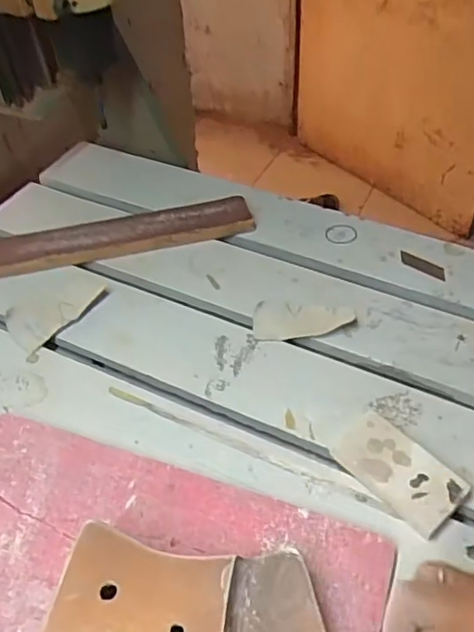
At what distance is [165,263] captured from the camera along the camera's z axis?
2.018ft

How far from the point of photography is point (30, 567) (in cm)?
40.1

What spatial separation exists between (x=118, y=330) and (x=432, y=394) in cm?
29.6

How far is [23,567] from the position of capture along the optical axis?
40.1cm

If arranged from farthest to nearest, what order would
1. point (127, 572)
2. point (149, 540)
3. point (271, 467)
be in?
point (271, 467) → point (149, 540) → point (127, 572)

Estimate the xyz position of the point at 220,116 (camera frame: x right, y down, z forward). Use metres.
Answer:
(-0.067, -0.811, 2.393)

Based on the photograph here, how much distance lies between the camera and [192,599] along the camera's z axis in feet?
1.123

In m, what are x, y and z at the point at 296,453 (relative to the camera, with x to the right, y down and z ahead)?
(0.048, 0.110, 0.464)

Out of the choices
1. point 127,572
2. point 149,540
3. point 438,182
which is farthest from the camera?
point 438,182

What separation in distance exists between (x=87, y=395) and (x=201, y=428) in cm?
10.6

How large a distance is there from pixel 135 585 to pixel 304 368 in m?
0.244

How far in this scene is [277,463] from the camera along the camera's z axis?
458 mm

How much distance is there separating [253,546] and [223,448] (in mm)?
89

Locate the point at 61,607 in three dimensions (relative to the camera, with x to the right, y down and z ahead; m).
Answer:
(-0.102, 0.170, 0.339)

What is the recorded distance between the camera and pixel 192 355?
536mm

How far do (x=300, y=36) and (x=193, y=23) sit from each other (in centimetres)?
38.2

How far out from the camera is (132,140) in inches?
30.46

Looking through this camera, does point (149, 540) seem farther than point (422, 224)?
No

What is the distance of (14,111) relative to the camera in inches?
24.74

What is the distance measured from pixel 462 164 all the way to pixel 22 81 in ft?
4.524

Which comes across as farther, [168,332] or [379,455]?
[168,332]

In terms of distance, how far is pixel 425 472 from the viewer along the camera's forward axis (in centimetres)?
42.9
